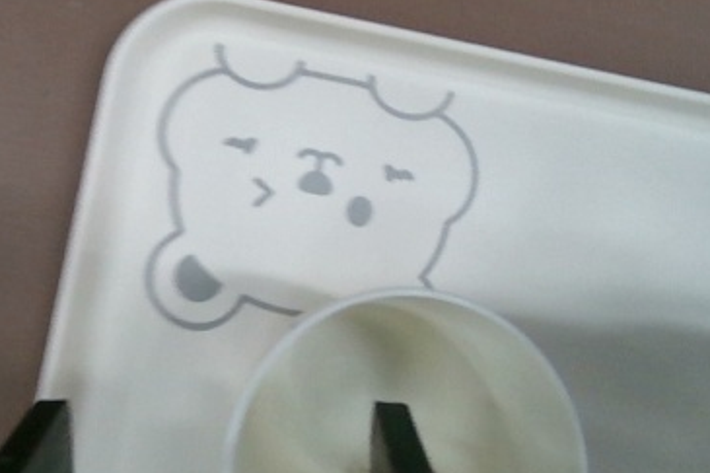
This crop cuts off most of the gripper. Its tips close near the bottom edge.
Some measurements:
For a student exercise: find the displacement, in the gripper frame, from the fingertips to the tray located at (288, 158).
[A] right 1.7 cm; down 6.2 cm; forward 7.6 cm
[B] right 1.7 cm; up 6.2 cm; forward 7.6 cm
[B]
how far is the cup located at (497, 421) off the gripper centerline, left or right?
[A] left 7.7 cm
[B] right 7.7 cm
[B]
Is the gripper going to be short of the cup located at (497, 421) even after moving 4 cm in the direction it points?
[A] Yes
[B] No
[A]
